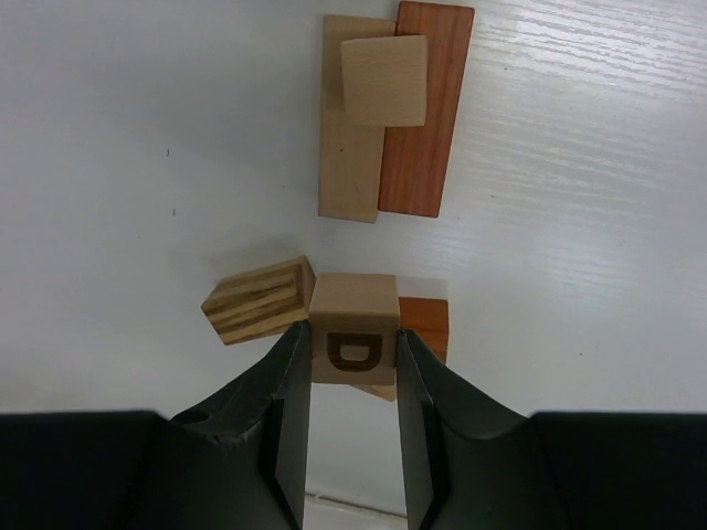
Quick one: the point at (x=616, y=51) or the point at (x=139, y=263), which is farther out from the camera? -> The point at (x=139, y=263) lies farther out.
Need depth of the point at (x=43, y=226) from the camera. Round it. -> Depth: 11in.
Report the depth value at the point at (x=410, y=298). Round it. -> I'd estimate 10in.
